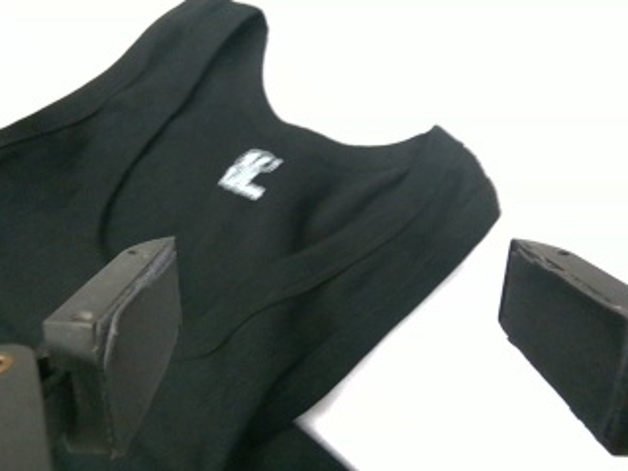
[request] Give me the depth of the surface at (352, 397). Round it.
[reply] 17 cm
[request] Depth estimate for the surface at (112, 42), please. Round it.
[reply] 25 cm
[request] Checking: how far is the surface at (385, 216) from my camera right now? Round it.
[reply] 20 cm
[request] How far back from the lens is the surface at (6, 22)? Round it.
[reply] 26 cm
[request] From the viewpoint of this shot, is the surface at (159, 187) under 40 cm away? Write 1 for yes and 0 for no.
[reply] 1
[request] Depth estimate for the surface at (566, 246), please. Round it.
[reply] 20 cm
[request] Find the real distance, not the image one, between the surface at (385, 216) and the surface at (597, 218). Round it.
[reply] 10 cm
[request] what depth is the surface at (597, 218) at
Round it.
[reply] 20 cm
